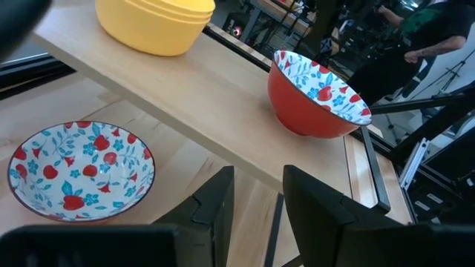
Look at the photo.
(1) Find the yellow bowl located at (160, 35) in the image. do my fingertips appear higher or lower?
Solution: Lower.
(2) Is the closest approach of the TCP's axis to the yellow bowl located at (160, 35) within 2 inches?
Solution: Nope.
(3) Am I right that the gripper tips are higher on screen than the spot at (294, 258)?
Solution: Yep.
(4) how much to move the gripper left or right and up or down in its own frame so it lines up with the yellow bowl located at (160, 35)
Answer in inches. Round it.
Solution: Left by 3 inches, then up by 3 inches.
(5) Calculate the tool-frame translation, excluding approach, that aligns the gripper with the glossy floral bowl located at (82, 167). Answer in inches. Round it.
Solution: Left by 7 inches, then down by 3 inches.
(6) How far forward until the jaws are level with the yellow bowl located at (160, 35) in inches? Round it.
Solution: 6 inches.
